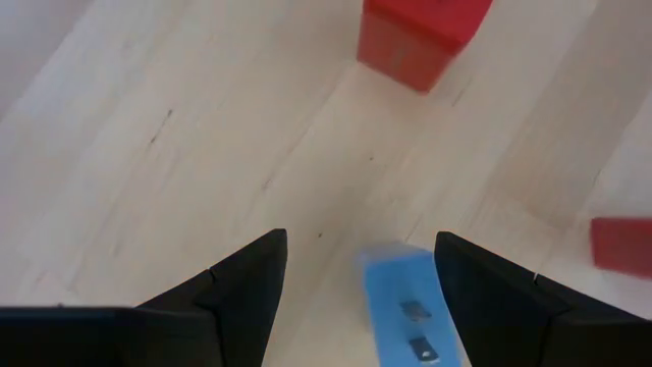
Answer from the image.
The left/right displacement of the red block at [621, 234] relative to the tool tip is 12.6 cm to the right.
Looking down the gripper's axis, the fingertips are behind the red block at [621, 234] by 3.9 cm.
